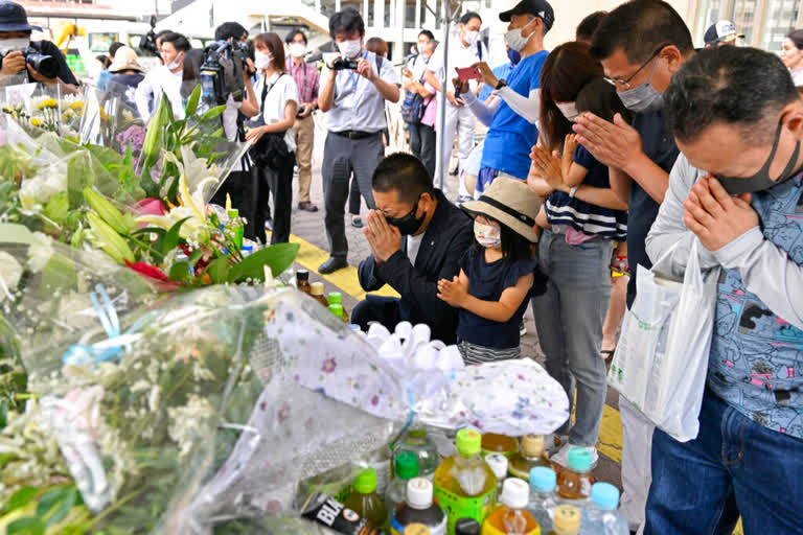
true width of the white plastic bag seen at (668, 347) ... 0.7 feet
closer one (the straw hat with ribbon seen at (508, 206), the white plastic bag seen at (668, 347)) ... the white plastic bag
